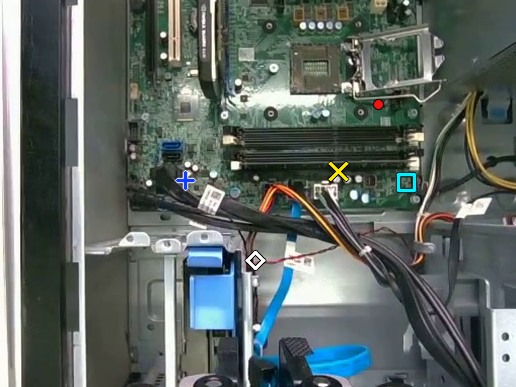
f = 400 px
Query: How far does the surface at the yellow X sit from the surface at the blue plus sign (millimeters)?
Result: 125 mm
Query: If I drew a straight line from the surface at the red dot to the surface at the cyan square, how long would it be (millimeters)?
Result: 70 mm
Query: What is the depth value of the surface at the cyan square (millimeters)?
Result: 341 mm
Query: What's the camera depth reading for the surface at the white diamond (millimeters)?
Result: 346 mm
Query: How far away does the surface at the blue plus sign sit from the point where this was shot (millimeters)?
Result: 329 mm
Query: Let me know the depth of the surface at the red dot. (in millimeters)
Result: 343 mm
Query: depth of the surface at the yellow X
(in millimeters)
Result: 333 mm
